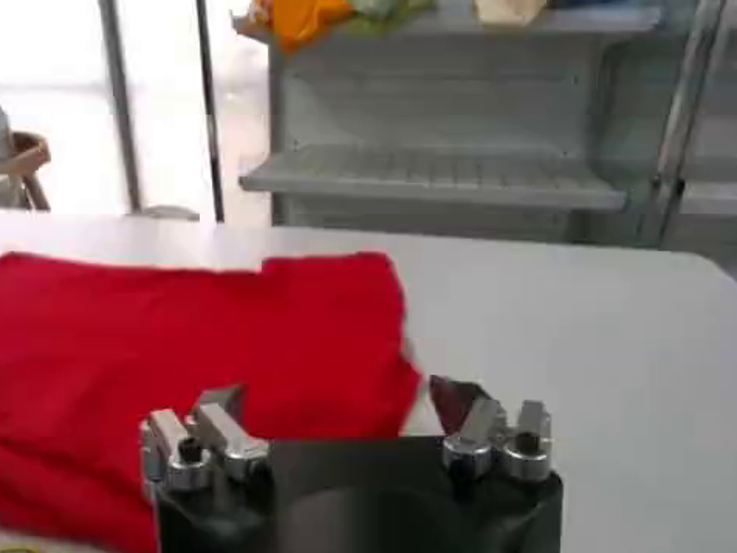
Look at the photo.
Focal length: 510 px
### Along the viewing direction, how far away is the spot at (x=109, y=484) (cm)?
28.4 centimetres

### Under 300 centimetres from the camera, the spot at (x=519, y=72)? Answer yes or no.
yes

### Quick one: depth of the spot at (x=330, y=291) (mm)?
527 millimetres

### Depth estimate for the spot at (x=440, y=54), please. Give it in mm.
1441 millimetres

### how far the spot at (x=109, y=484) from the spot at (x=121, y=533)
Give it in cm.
4.1 centimetres

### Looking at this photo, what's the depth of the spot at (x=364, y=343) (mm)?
437 millimetres

